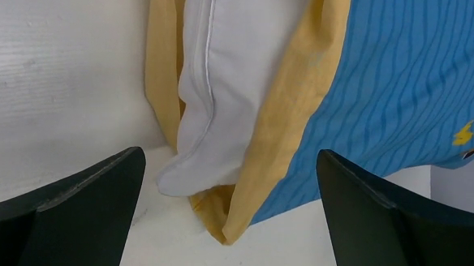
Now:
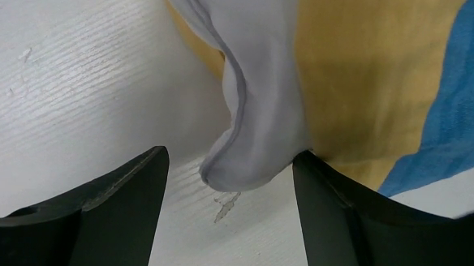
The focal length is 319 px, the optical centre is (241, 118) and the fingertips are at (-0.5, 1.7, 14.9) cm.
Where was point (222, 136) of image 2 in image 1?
[178, 152]
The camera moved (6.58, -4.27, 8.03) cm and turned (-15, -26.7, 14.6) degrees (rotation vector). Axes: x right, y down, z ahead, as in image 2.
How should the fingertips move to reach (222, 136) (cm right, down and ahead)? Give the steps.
Same point in image 1: (178, 152)
Lens distortion: small
With the camera's turn undone = (178, 152) rotated by (15, 26.7, -14.6) degrees = (329, 63)
Disparity in x = 329 - 222 = 107 px
Pixels from centre = 329 - 241 = 88 px
Depth = (focal length * move right - pixels from centre * move ahead) / disparity = (319 * 6.58 - 88 * 8.03) / 107 = (2099.02 - 706.64) / 107 = 1392.38 / 107 = 13.0 cm
Right of the camera = (x - centre x) * depth / focal length = (222 - 241) * 13.0 / 319 = -0.8 cm
Down from the camera = (y - centre y) * depth / focal length = (136 - 118) * 13.0 / 319 = 0.7 cm
Offset = (right, down, depth) - fingertips = (-0.8, 0.7, 13.0) - (-0.5, 1.7, 14.9) = (-0.3, -1.0, -1.9) cm
Between the fingers? no
